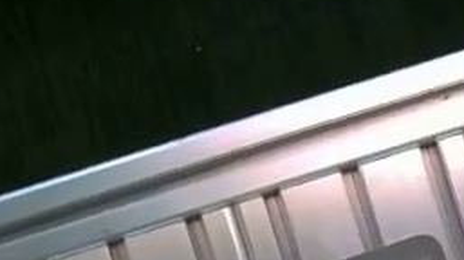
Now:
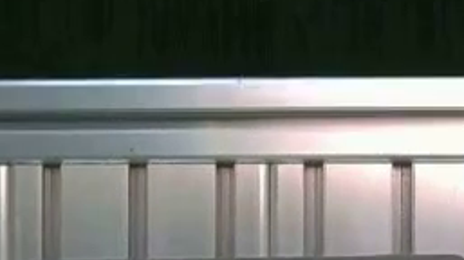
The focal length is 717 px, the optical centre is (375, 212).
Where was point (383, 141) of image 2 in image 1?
[327, 155]
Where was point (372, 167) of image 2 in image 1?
[324, 180]
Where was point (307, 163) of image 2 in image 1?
[265, 195]
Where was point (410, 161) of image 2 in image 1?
[356, 165]
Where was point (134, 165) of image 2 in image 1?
[112, 243]
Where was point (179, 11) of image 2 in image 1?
[119, 88]
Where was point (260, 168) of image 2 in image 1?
[225, 212]
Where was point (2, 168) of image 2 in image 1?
out of view
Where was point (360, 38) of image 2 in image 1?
[296, 61]
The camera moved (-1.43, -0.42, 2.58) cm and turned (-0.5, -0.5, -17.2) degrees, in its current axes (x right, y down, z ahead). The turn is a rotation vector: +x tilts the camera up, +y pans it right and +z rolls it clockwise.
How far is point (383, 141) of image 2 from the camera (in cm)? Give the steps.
Same point in image 1: (327, 155)
Lens distortion: small
With the camera's turn undone = (327, 155) rotated by (0.5, 0.5, 17.2) degrees = (353, 138)
Parallax in x = 353 − 383 = -30 px
Pixels from centre = 353 − 375 = -22 px
Depth = (focal length × move right − pixels from centre × move ahead) ÷ parallax = (717 × (-1.43) − (-22) × 2.58) ÷ (-30) = (-1025.31 − (-56.76)) ÷ (-30) = -968.55 ÷ (-30) = 32.3 cm
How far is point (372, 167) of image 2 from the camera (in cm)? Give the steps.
Same point in image 1: (324, 180)
Lens distortion: small
With the camera's turn undone = (324, 180) rotated by (0.5, 0.5, 17.2) degrees = (343, 161)
Parallax in x = 343 − 372 = -29 px
Pixels from centre = 343 − 375 = -32 px
Depth = (focal length × move right − pixels from centre × move ahead) ÷ parallax = (717 × (-1.43) − (-32) × 2.58) ÷ (-29) = (-1025.31 − (-82.56)) ÷ (-29) = -942.75 ÷ (-29) = 32.5 cm
